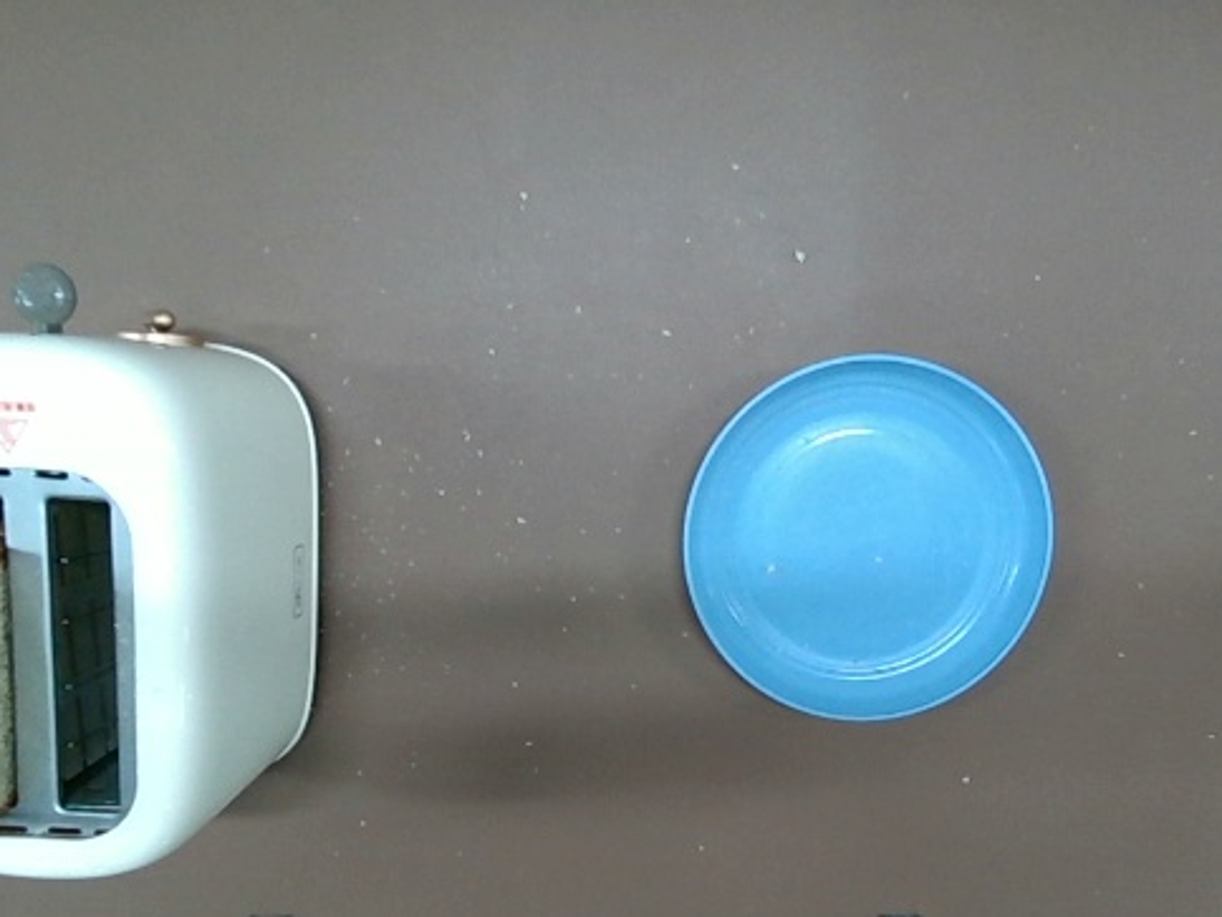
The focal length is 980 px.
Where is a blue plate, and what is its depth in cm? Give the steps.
Position in the image: (872, 534)
Edges: (682, 538), (1054, 538)
Apparent size = 1054 - 682 = 372 px
Actual size: about 20.0 cm
Distance = focal length * actual size / apparent size = 980 * 20.0 / 372 = 52.7 cm
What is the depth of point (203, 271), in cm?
51.4
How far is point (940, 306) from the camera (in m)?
0.527
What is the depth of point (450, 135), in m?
0.506
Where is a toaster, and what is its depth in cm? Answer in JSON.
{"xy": [190, 607], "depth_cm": 38.7}
